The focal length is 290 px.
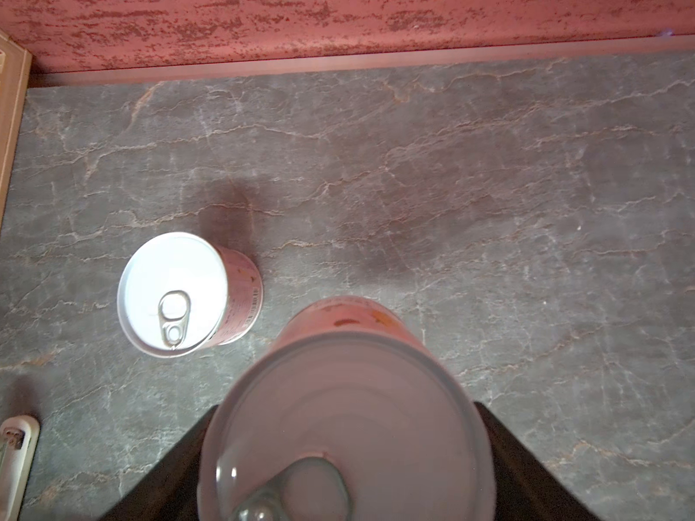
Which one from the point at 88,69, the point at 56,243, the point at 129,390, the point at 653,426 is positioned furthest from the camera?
the point at 88,69

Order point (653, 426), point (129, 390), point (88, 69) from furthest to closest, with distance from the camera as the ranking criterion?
1. point (88, 69)
2. point (129, 390)
3. point (653, 426)

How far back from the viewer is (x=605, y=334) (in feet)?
0.719

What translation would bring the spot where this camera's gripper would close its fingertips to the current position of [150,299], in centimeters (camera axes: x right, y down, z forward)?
(-12.9, -2.5, 9.4)

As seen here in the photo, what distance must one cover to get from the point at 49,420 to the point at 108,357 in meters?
0.067

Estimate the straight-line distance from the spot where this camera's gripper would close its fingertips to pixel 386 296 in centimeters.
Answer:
14.5

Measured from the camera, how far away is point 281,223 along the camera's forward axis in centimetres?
25.3

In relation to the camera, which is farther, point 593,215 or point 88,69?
point 88,69

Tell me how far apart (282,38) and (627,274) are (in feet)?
1.153

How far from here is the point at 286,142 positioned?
10.36 inches

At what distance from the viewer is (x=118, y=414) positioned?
0.241 m

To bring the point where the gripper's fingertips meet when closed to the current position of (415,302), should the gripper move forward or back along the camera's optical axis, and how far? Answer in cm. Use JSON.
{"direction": "forward", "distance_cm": 13.8}

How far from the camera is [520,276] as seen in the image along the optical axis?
0.754ft

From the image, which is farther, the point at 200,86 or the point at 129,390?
the point at 200,86

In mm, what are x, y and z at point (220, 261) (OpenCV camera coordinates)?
(-82, 0, 187)

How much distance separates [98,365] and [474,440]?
0.305m

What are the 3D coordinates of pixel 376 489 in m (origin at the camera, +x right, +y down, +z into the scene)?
(0.007, 0.050, 0.069)

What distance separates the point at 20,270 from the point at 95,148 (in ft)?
0.411

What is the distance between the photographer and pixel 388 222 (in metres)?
0.245

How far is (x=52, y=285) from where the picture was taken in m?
0.263

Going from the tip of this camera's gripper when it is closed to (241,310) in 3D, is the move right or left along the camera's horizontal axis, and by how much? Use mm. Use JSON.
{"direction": "left", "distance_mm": 75}

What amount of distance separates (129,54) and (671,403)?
1.795ft

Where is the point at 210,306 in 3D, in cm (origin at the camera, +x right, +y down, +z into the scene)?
(-8.7, 2.7, 18.6)

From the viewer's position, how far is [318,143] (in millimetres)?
260

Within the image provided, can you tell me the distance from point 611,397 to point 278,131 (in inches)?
12.93

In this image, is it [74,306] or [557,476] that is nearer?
[557,476]

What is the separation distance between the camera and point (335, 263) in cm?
24.4
